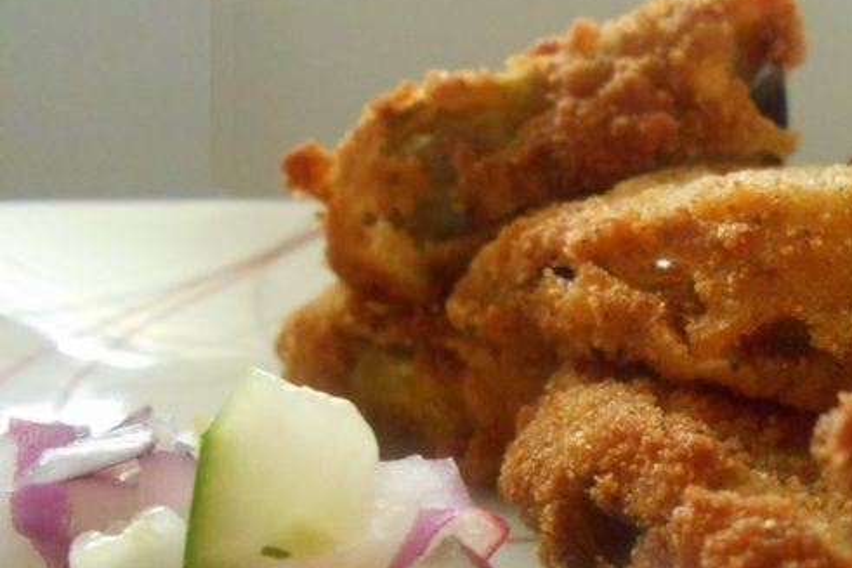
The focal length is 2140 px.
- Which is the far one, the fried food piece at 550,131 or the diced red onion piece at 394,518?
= fried food piece
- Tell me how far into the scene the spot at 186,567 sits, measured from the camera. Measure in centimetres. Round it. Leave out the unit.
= 14
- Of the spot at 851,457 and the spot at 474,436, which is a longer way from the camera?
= spot at 474,436
